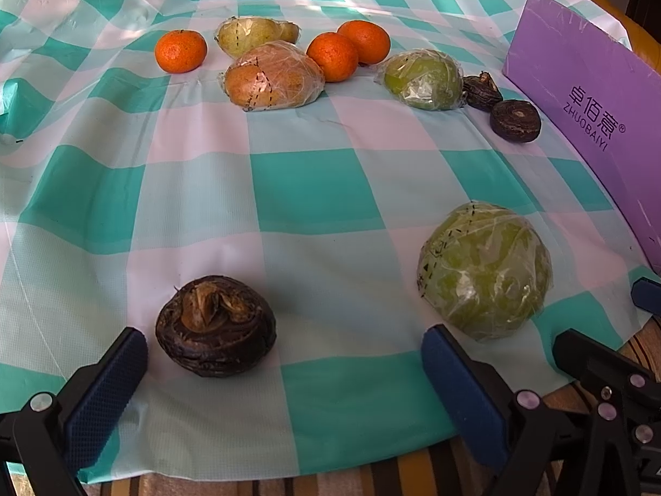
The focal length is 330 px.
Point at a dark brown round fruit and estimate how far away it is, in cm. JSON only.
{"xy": [216, 334], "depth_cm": 9.3}
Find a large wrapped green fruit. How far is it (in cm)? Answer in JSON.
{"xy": [484, 277], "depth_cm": 10.4}
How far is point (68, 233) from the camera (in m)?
0.123
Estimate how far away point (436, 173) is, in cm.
17.0
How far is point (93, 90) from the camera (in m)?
0.186
